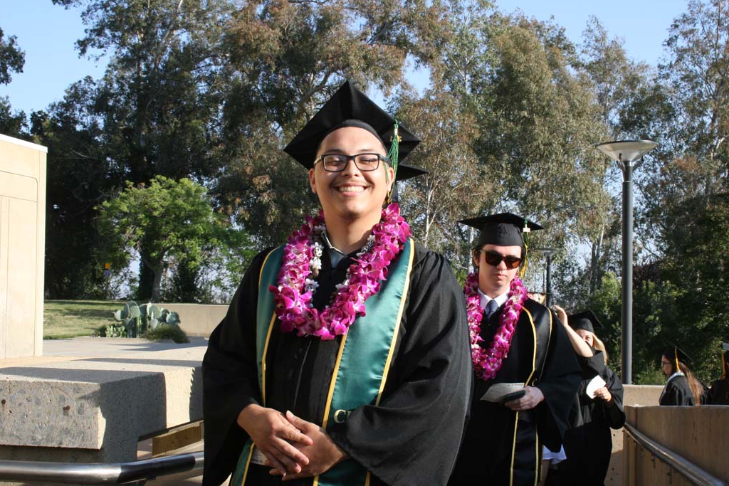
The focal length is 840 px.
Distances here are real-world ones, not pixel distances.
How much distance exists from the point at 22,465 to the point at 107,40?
41.2 meters

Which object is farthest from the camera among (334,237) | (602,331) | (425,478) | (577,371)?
(602,331)

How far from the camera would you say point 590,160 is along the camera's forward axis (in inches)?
1302

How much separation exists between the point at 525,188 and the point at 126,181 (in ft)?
53.9

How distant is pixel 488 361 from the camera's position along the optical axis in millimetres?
4285

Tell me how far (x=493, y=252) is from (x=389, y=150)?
1.72 metres

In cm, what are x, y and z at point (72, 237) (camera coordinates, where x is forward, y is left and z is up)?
(3995, 1376, 27)

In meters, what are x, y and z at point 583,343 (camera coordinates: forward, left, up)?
(6.19, -1.63, -0.75)

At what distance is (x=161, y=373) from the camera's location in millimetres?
3179

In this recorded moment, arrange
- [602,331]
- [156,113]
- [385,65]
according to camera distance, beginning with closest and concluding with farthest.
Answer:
1. [602,331]
2. [385,65]
3. [156,113]

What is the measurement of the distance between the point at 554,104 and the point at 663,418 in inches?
1133

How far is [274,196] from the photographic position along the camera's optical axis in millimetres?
32906

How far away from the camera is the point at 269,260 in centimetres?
295

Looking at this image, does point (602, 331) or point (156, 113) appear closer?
point (602, 331)

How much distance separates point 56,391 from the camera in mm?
2778

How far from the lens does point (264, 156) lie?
33.9 meters

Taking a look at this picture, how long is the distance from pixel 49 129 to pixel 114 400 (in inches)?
1548

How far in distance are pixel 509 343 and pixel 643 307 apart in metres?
24.1

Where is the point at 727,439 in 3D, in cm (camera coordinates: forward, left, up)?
(329, -145, -78)

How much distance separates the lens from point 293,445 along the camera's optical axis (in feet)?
8.17

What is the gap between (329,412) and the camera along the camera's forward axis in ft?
8.33

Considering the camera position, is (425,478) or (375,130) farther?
(375,130)

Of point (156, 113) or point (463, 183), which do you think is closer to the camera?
point (463, 183)
